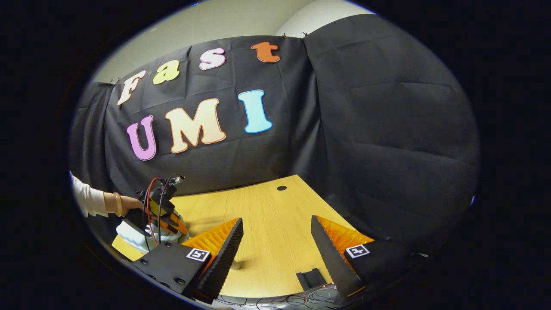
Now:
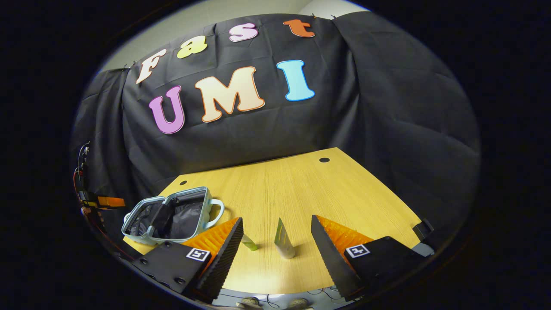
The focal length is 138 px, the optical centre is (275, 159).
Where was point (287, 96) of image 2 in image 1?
[246, 129]
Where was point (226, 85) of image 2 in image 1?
[192, 117]
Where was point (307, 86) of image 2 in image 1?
[265, 117]
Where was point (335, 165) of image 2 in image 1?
[291, 192]
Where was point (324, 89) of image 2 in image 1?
[282, 119]
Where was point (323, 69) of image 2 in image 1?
[282, 98]
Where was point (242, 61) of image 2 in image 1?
[207, 92]
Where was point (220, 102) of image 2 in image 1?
[186, 134]
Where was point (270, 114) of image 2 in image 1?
[231, 146]
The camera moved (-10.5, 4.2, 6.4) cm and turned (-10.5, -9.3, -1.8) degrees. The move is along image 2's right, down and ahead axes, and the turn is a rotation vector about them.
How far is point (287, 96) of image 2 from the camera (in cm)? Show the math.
Same point in image 1: (246, 129)
Lens distortion: too large to triangulate
Depth: about 70.3 cm
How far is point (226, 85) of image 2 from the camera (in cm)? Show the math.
Same point in image 1: (192, 117)
Lens distortion: too large to triangulate
Depth: about 64.1 cm
